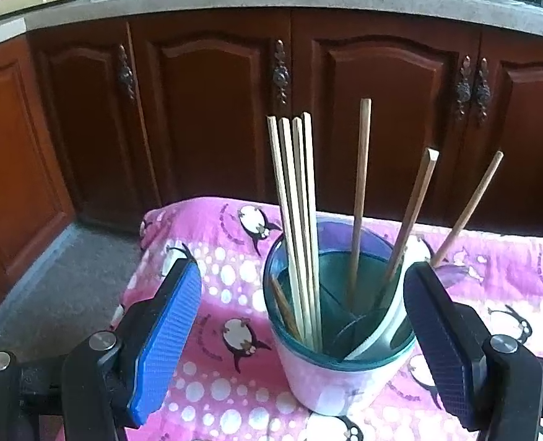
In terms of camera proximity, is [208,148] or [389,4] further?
[208,148]

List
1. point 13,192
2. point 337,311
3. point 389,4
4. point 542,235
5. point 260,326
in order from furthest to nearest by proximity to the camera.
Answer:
1. point 13,192
2. point 542,235
3. point 389,4
4. point 260,326
5. point 337,311

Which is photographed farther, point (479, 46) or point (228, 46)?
point (228, 46)

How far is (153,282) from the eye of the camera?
42.4 centimetres

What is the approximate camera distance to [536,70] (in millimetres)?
617

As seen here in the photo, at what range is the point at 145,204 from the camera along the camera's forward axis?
1.120m

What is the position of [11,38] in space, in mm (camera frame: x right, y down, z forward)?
(-746, -475, 796)

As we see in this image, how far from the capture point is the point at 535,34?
567mm

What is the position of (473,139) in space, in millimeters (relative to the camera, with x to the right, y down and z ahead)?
(452, -173, 753)

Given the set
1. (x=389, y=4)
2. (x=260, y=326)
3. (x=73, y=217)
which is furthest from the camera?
(x=73, y=217)

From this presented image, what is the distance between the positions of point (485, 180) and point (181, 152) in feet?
2.782

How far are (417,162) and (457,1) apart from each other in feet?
1.244

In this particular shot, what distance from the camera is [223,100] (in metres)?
0.849

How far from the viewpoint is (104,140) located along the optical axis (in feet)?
3.314

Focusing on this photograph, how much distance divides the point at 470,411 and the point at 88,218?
54.35 inches

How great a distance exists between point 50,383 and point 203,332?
30.9 cm

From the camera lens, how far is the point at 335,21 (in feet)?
2.222

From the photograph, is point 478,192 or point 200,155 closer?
point 478,192

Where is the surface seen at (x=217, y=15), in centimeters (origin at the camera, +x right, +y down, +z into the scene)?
(-12.2, -43.2, 72.3)

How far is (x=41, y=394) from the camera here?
71 millimetres

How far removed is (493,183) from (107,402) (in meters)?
0.936

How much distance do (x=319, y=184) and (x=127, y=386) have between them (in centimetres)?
87.8

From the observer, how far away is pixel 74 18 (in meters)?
0.783
